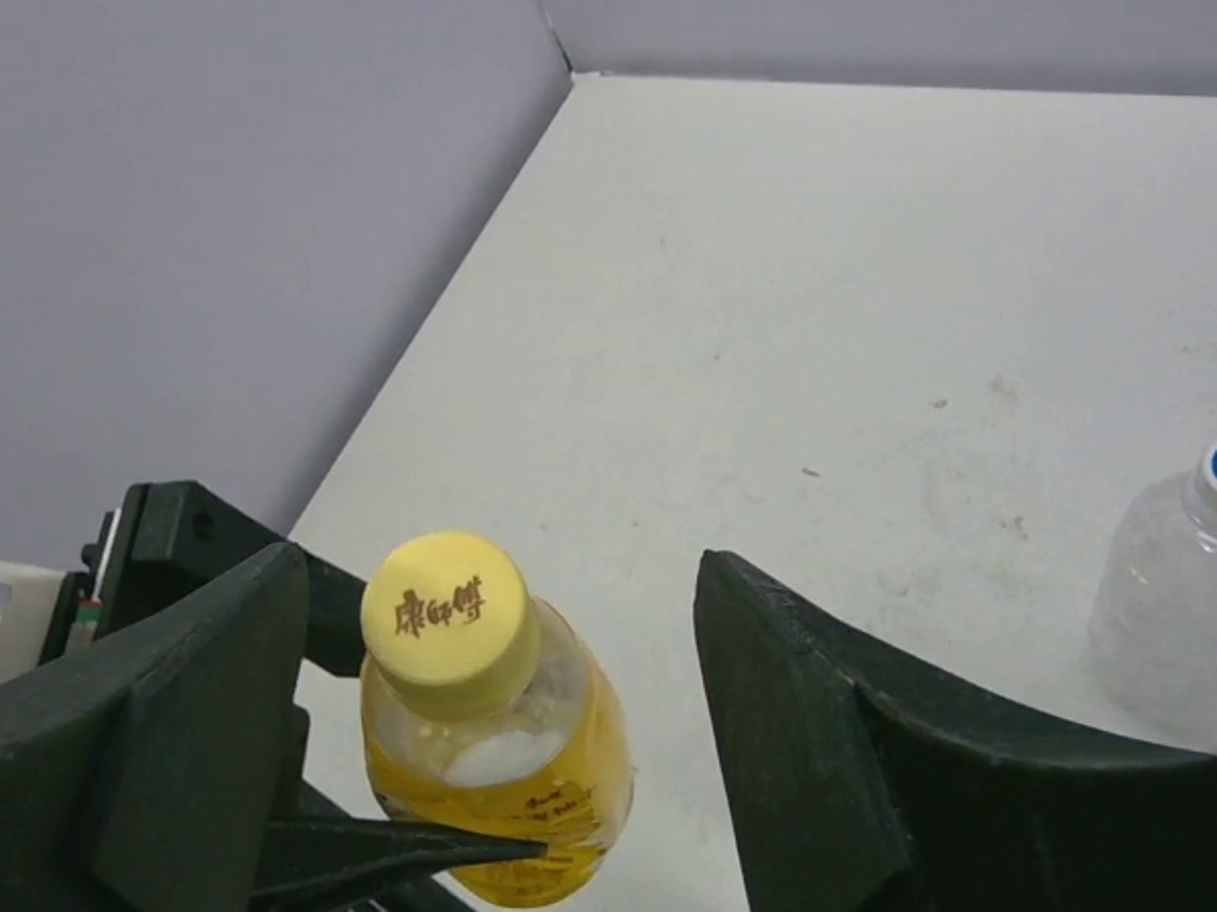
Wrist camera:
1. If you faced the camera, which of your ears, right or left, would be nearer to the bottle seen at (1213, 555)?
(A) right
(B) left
(B) left
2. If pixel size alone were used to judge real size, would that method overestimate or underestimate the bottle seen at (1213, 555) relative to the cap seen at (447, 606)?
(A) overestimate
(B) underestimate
(B) underestimate
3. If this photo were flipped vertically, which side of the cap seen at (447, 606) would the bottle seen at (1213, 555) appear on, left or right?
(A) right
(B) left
(A) right
